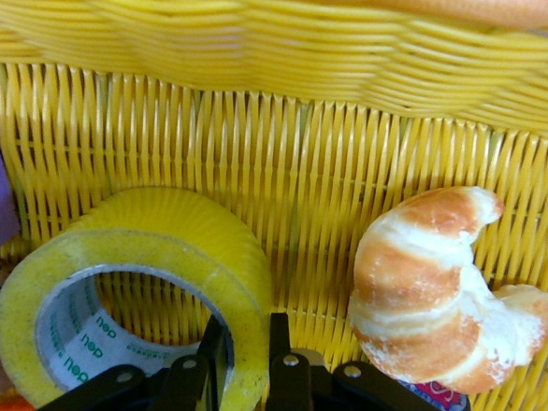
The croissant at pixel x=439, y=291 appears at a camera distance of 0.138 meters.
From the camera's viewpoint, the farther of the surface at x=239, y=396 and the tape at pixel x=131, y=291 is the tape at pixel x=131, y=291.
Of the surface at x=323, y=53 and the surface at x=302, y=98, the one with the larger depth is the surface at x=302, y=98.
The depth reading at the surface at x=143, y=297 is 0.189 meters.
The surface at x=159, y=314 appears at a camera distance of 0.192 meters.
